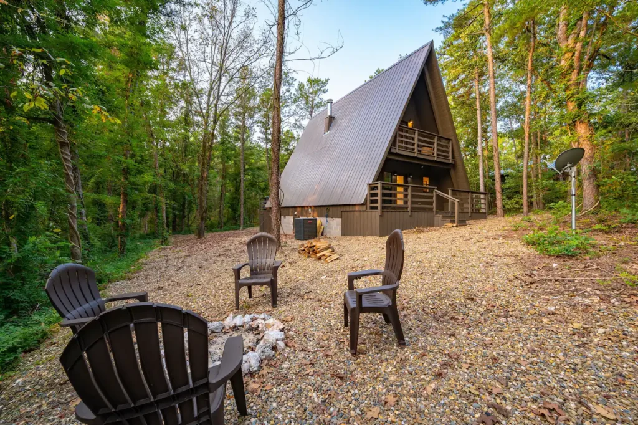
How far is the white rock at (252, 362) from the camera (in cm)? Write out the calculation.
Opposite edges: (251, 351), (251, 373)
True size ≈ 20.9 cm
Size in pixels = 373 − 351 = 22 px
Focal length ≈ 230 px
Depth = focal length × true size ÷ size in pixels = 230 × 20.9 ÷ 22 = 218.5 cm
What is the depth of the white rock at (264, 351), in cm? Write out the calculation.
Opposite edges: (255, 351), (274, 351)
True size ≈ 19.6 cm
Size in pixels = 274 − 255 = 19 px
Depth = focal length × true size ÷ size in pixels = 230 × 19.6 ÷ 19 = 237.3 cm
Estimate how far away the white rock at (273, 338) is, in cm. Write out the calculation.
Opposite edges: (262, 338), (284, 338)
True size ≈ 25.2 cm
Size in pixels = 284 − 262 = 22 px
Depth = focal length × true size ÷ size in pixels = 230 × 25.2 ÷ 22 = 263.5 cm
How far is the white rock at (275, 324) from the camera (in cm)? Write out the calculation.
Opposite edges: (264, 325), (283, 324)
True size ≈ 24.1 cm
Size in pixels = √((283 − 264)² + (325 − 324)²) = 19 px
Depth = focal length × true size ÷ size in pixels = 230 × 24.1 ÷ 19 = 291.7 cm
